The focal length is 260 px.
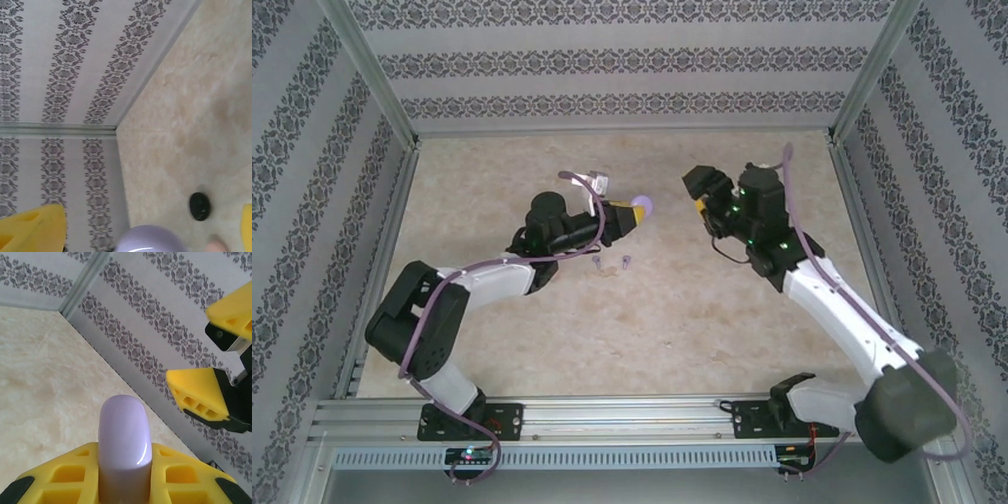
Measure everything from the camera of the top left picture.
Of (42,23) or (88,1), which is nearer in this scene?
(88,1)

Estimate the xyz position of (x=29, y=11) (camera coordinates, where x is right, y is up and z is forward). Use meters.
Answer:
(-0.182, 0.216, 0.501)

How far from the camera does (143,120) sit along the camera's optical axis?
2.311 feet

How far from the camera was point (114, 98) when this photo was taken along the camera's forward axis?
2.637ft

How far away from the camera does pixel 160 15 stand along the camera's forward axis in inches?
21.20

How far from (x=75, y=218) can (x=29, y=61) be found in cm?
46.8

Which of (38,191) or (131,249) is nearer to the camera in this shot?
(131,249)

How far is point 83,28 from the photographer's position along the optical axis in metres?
0.550

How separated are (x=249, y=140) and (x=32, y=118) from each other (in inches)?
26.59

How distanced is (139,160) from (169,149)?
0.165m

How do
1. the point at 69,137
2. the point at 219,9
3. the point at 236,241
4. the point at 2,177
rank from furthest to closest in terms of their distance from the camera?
the point at 69,137, the point at 2,177, the point at 219,9, the point at 236,241

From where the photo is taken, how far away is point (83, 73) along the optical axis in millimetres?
682

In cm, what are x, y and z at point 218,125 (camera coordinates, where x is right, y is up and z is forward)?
(15.6, 0.1, 42.4)

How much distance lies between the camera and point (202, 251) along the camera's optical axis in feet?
1.495

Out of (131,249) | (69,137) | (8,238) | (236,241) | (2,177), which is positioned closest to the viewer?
(8,238)

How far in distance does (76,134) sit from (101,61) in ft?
1.136

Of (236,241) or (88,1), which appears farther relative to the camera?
(88,1)

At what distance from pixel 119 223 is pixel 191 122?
0.485m

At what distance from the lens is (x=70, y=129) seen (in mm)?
908

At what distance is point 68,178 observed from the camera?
0.849 m

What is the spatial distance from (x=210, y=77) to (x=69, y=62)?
35.1 centimetres

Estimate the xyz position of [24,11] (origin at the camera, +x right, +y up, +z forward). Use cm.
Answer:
(-18.9, 21.6, 49.9)

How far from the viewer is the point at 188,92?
1.669 ft
